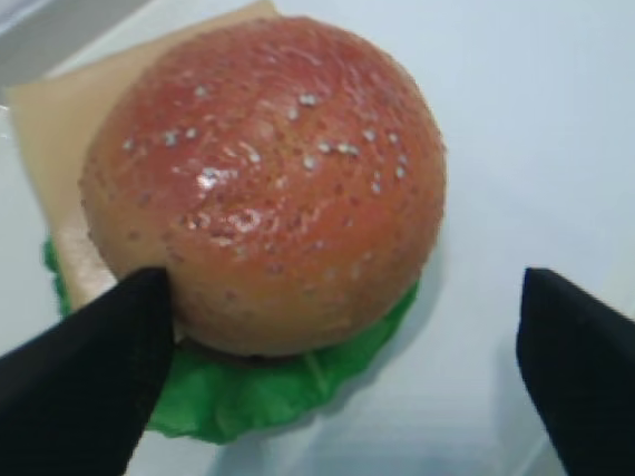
Identify whether the white rectangular tray at pixel (553, 58) is left or right of the gripper in the image. It's right for the white rectangular tray at pixel (553, 58).
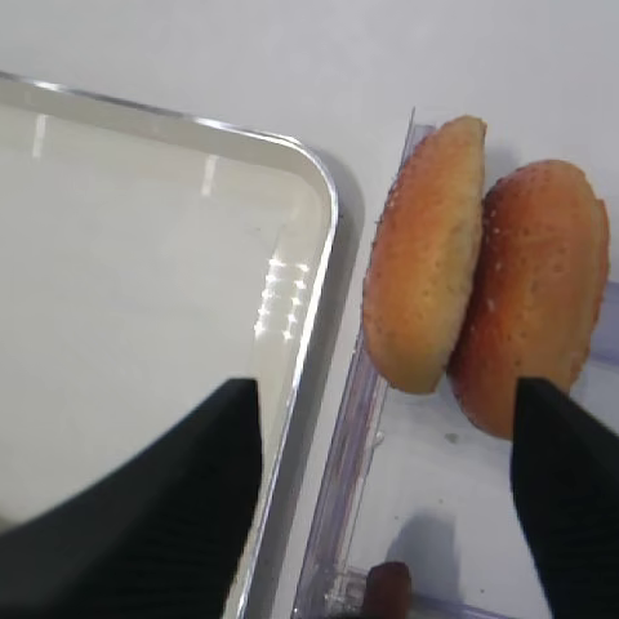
Identify whether the white rectangular tray at pixel (150, 244) is left or right of the gripper in the image. It's left for the white rectangular tray at pixel (150, 244).
